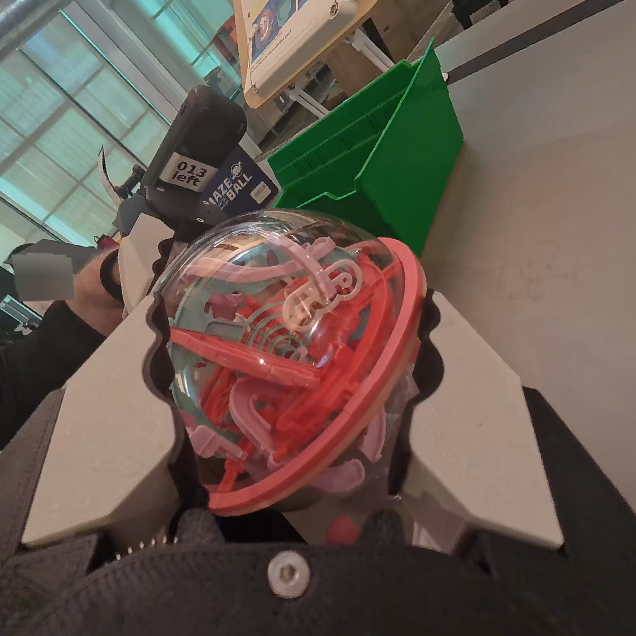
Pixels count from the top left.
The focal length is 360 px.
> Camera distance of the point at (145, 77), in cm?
That's 488.0 cm.
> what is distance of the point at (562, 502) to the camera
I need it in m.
Looks like 0.065 m.
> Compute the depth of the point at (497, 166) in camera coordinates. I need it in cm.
34.7 cm or so.
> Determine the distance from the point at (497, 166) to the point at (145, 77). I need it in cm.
My estimate is 610.0 cm.
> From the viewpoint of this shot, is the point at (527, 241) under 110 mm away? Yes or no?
no
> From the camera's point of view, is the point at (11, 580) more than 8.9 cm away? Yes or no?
no
